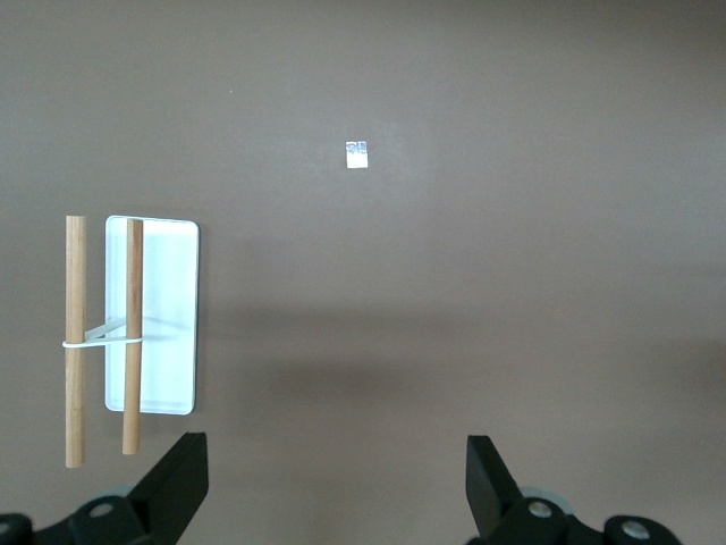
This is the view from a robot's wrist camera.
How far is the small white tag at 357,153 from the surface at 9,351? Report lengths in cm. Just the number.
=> 48.6
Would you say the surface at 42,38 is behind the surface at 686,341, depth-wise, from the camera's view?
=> No.
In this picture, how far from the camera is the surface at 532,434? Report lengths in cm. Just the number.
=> 57.1
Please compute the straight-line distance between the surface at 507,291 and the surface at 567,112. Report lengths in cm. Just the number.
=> 22.5
